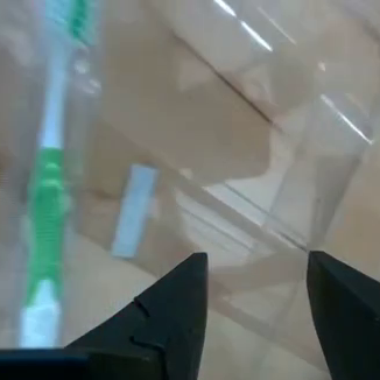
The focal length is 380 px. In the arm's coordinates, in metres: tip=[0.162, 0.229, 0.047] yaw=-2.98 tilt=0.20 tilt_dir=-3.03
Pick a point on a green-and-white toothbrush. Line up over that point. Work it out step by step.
Green-and-white toothbrush: pixel (46, 211)
Where the gripper would land: (229, 205)
Gap right in the image ≈ -0.070 m
Gap up in the image ≈ 0.006 m
Image right, in the arm's axes = (cos(yaw), sin(yaw)) = (cos(-2.98), sin(-2.98)) = (-0.987, -0.161)
Image up, in the arm's axes = (-sin(yaw), cos(yaw)) = (0.161, -0.987)
Move = gap right · image right + gap up · image up = -0.070 · (-0.987, -0.161) + 0.006 · (0.161, -0.987) = (0.070, 0.005) m
Goal = tip + move = (0.162, 0.229) + (0.070, 0.005) = (0.232, 0.234) m
Length of the move = √(0.070² + 0.005²) = 0.070 m
Lined up before moving (within 0.02 m)? 0.070 ≥ 0.02, so no
